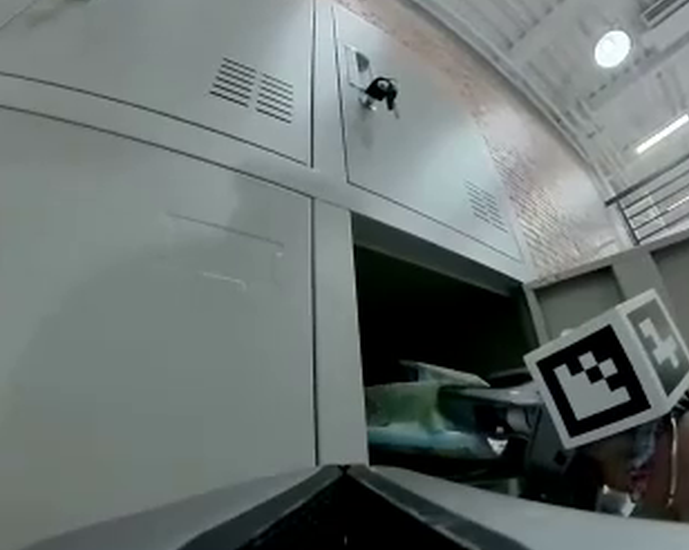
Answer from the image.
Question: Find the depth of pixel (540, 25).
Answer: 324.6 cm.

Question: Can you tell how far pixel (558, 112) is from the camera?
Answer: 400.9 cm.

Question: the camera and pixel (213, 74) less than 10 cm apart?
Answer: No.

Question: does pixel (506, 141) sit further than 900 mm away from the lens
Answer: Yes.

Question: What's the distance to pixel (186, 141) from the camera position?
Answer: 19.3 cm.

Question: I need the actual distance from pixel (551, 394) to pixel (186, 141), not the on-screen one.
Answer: 26.5 cm.

